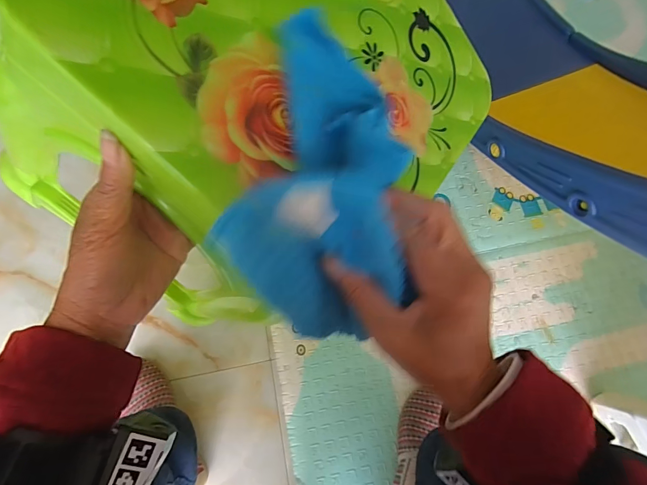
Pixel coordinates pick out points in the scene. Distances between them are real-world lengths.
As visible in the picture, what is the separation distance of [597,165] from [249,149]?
535mm

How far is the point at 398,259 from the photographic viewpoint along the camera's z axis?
194 mm

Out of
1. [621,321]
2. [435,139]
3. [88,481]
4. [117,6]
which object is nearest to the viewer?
[117,6]

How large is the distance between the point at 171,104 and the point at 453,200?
66.8 cm

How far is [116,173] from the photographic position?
20.5cm

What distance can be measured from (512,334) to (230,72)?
0.68 meters

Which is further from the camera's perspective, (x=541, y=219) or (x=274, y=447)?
(x=541, y=219)

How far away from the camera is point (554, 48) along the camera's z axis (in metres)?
0.88

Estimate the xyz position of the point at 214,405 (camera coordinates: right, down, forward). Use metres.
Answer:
(-0.198, 0.295, 0.662)

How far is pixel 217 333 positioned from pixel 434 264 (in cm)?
57.8

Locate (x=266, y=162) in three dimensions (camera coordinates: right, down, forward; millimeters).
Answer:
(-34, -48, 216)

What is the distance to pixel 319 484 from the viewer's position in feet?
1.99

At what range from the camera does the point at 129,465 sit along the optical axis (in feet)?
0.74

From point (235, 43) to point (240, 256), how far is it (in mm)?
124

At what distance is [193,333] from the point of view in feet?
2.23

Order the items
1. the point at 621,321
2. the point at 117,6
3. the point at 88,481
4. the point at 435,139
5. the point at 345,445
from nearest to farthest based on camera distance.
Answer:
1. the point at 117,6
2. the point at 88,481
3. the point at 435,139
4. the point at 345,445
5. the point at 621,321

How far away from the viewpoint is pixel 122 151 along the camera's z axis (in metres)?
0.20

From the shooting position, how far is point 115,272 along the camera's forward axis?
21.9cm

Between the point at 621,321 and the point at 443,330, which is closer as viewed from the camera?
the point at 443,330

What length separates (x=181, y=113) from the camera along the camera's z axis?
0.631 ft

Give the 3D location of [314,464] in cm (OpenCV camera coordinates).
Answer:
(-1.5, 37.2, 61.3)

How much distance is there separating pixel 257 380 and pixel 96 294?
502mm

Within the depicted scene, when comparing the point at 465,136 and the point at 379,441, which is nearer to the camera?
the point at 465,136
